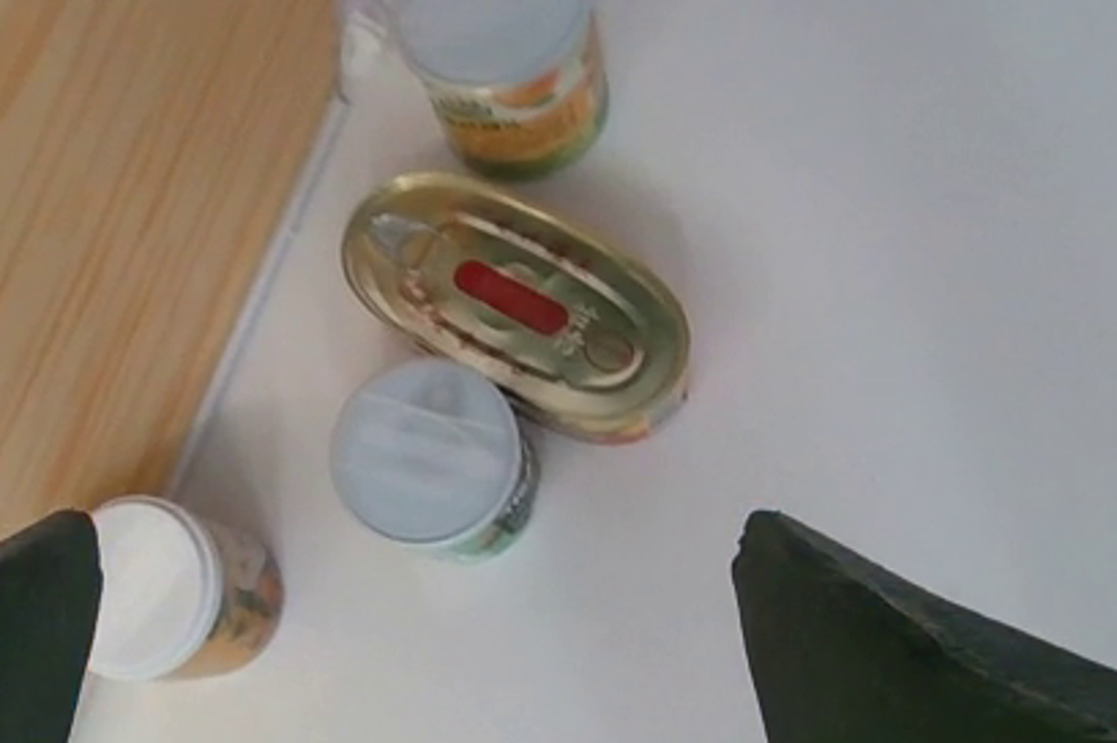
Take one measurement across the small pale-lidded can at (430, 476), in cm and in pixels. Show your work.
True span ≈ 6.5 cm
Opposite edges: (403, 545), (472, 373)
Span in the image = √((472 - 403)² + (545 - 373)²) = 185 px
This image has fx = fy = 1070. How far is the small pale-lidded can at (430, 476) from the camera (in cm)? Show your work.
Depth = focal length · true span / span in the image = 1070 · 6.5 / 185 = 37.6 cm
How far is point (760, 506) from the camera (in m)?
0.408
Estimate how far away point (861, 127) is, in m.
0.433
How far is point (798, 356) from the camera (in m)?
0.417
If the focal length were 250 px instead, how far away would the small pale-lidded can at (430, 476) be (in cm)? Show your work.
Depth = focal length · true span / span in the image = 250 · 6.5 / 185 = 8.8 cm
